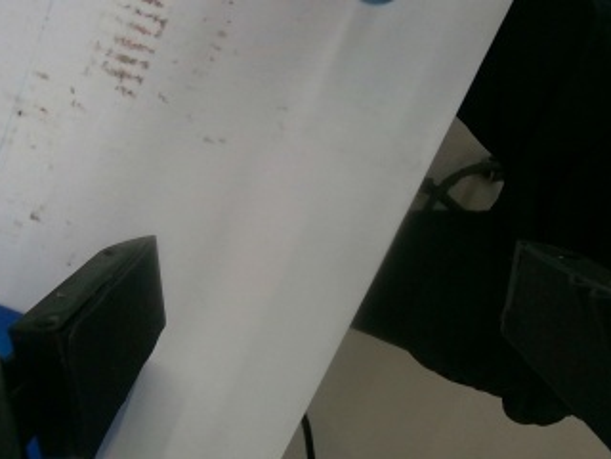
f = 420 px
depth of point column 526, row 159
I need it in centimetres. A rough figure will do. 43cm.
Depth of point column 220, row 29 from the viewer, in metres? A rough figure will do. 0.30m.
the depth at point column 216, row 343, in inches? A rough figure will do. 13in.
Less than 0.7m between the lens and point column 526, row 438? No.
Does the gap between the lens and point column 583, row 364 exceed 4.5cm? Yes.
